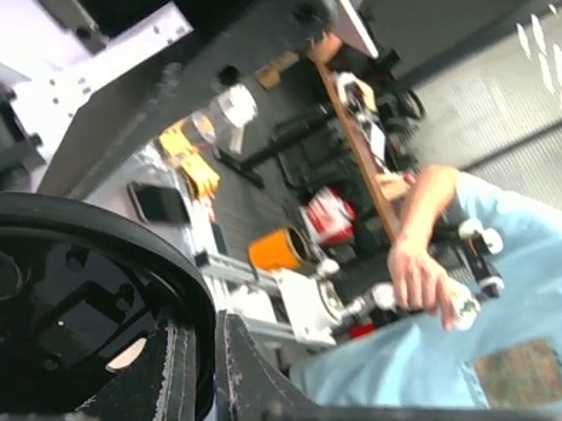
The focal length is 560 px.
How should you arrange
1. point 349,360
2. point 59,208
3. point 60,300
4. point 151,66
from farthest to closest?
point 349,360 → point 151,66 → point 60,300 → point 59,208

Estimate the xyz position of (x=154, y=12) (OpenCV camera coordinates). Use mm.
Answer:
(-48, -75, 212)

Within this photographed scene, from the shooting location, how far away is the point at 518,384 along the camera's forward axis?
1.03 m

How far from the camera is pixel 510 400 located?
1.03m

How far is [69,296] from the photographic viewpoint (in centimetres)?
14.1

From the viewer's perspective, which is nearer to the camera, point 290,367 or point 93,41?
point 93,41

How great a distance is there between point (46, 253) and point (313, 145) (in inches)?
165.71

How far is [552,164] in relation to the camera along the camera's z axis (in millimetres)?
3900

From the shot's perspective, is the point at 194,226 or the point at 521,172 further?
the point at 521,172

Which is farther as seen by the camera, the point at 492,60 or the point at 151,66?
the point at 492,60

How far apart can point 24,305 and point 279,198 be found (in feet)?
12.84

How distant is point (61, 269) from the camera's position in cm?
13.6

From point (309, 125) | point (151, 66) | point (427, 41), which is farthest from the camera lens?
point (427, 41)

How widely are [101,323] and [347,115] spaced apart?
3.23 m

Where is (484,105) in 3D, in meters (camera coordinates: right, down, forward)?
(1.418, -0.729, 4.171)

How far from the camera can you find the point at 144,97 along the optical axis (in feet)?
0.62

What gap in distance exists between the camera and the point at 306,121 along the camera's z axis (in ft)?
12.96

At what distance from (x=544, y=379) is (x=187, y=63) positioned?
101.4 cm

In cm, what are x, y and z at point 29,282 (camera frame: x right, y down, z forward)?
(-6.5, 1.9, 13.8)

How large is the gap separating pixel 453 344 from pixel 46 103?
882 millimetres

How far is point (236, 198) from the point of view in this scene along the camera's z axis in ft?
11.10

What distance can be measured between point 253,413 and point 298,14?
0.497 ft

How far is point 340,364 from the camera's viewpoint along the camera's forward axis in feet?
3.79
